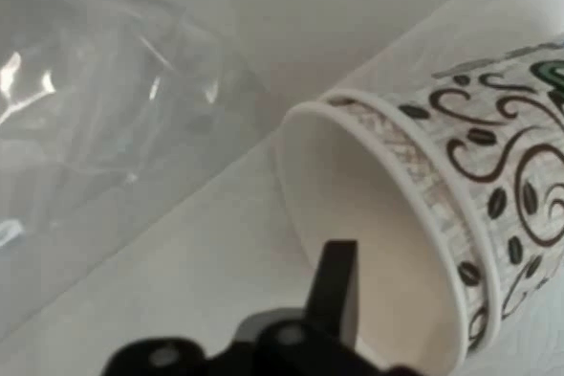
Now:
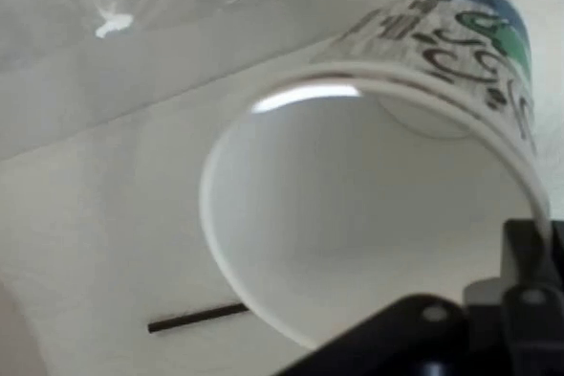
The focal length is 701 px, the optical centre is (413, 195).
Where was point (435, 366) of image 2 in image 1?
on the gripper
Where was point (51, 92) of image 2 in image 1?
out of view
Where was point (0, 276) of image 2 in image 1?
out of view
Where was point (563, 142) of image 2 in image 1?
hidden
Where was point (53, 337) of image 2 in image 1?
out of view
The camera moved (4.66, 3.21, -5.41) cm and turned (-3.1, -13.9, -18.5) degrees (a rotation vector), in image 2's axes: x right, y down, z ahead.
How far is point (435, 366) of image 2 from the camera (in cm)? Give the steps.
Same point in image 1: it moves with the camera, so can't triangulate
Depth ≈ 11.6 cm
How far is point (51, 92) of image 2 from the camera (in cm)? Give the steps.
Same point in image 1: out of view, so can't triangulate
Depth ≈ 28.5 cm
